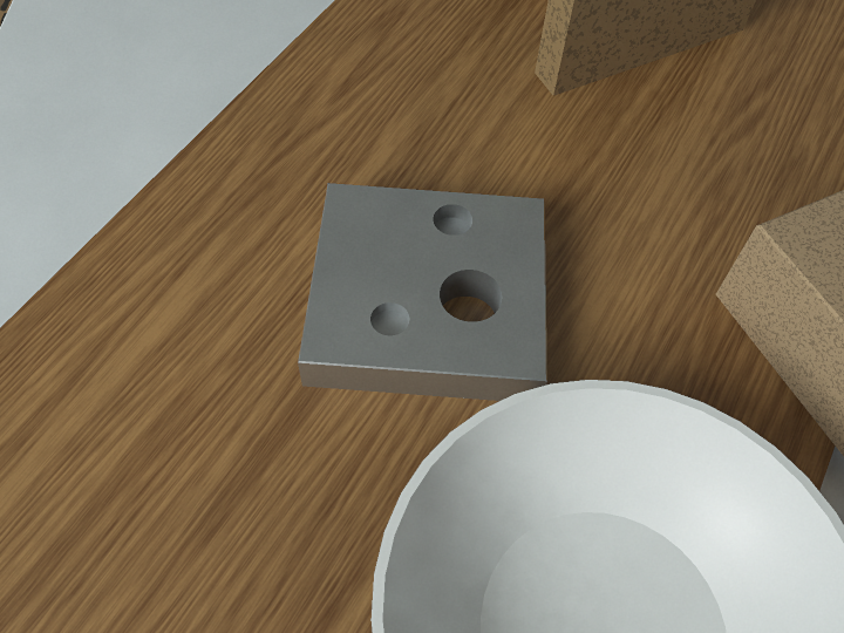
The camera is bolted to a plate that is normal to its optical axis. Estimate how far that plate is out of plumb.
58°.
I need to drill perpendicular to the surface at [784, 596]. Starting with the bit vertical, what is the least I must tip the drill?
47°.
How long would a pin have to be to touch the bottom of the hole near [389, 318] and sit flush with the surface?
0.5 centimeters.
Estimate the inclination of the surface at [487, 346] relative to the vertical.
90°.
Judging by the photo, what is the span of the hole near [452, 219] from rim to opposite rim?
1.5 centimeters.
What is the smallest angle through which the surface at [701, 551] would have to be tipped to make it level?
32°.
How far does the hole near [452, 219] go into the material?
0.8 centimeters.
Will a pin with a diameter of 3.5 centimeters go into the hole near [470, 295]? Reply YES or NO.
NO.
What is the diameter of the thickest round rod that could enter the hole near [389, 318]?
1.4 centimeters.
